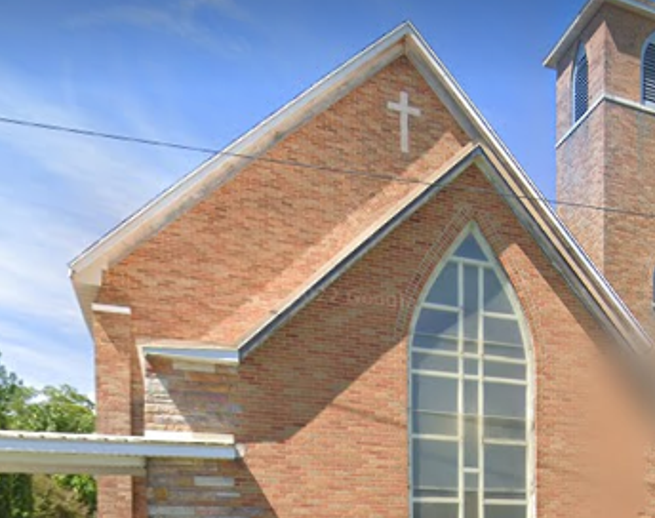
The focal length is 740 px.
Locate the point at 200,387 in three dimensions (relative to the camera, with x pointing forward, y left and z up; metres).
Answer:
(12.36, 2.16, -2.19)

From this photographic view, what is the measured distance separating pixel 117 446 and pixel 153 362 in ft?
5.26

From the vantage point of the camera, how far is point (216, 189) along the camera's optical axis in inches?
565

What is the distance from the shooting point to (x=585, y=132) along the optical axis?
21.9 m

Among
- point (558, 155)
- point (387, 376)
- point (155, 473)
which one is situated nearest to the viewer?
point (155, 473)

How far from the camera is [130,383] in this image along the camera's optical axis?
518 inches

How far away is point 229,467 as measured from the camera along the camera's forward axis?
1218cm

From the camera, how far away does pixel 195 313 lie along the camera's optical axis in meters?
13.8

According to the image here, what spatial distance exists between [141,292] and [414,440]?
5.84 m

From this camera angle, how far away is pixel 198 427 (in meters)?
12.2

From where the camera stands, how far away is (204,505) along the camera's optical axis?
11.9m

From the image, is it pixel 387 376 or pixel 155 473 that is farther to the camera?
pixel 387 376

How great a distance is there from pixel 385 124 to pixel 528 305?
489 centimetres

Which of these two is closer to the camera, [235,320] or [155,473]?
[155,473]

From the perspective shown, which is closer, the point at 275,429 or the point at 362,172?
the point at 275,429

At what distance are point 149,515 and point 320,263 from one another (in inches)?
231

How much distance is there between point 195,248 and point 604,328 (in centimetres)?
891

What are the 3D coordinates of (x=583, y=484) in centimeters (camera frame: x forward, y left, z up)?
(1516, -521, -462)

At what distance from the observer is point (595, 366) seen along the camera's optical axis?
15869 millimetres

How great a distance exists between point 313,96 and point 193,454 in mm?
7745

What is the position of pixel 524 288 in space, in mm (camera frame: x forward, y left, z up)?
(15557, -4094, -626)

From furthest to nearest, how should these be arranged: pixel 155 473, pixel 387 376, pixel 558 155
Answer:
1. pixel 558 155
2. pixel 387 376
3. pixel 155 473

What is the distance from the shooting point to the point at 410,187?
1598cm
